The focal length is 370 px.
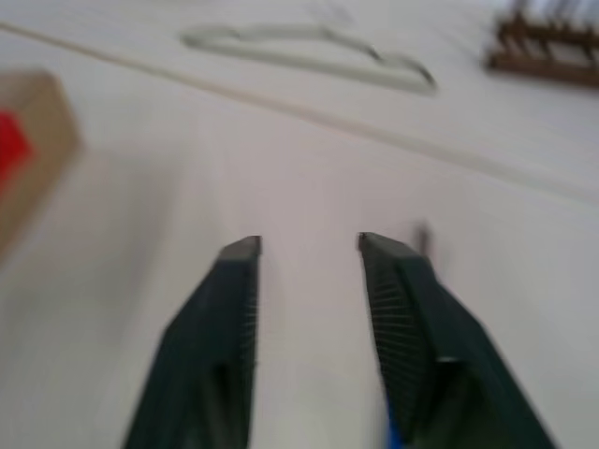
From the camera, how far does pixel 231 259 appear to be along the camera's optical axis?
0.08 m

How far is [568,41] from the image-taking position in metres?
0.42

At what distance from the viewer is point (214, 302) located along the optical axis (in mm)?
67

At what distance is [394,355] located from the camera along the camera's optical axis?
0.07m

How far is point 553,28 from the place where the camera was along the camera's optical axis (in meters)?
0.44

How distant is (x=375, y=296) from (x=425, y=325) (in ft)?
0.08

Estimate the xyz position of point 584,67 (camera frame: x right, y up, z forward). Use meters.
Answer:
(0.299, 0.161, 0.377)

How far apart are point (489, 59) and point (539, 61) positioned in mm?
48

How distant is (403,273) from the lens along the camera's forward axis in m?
0.07

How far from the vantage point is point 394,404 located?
0.07 m

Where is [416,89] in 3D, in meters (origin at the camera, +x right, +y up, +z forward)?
(0.123, 0.134, 0.367)

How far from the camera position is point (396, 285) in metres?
0.07

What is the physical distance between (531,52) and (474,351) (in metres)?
0.45

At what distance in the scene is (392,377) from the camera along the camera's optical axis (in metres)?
0.07

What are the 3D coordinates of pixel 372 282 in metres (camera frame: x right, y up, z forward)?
(0.019, -0.014, 0.090)
